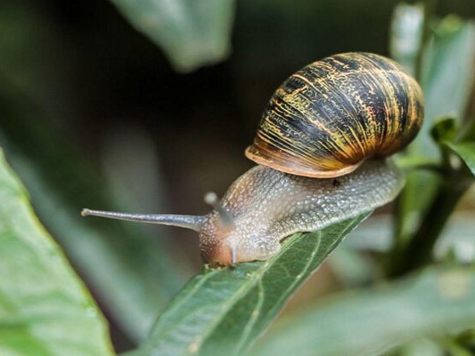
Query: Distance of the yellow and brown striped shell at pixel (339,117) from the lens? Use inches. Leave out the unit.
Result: 5.8
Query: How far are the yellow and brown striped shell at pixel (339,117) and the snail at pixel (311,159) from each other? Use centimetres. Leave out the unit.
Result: 0.8
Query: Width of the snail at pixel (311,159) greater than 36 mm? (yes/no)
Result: No.
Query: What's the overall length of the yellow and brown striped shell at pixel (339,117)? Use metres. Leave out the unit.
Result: 0.028
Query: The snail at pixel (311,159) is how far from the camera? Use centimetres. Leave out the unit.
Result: 15.1
